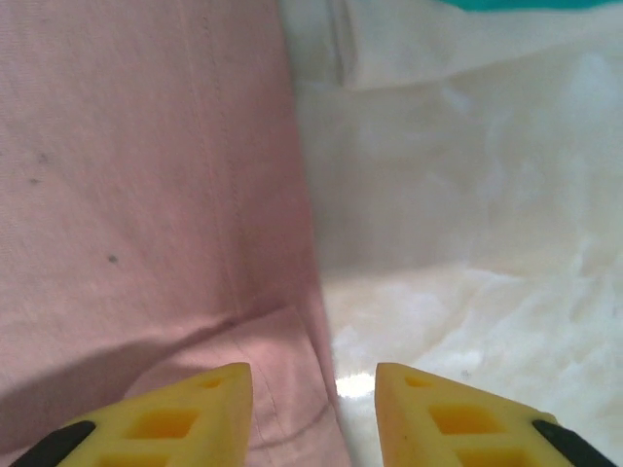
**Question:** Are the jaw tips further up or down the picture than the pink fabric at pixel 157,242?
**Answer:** down

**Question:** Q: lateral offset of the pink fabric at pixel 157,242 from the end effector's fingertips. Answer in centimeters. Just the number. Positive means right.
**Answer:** -4.5

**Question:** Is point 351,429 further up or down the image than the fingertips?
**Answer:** down

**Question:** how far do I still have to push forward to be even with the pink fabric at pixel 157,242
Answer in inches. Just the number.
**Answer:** 1.2

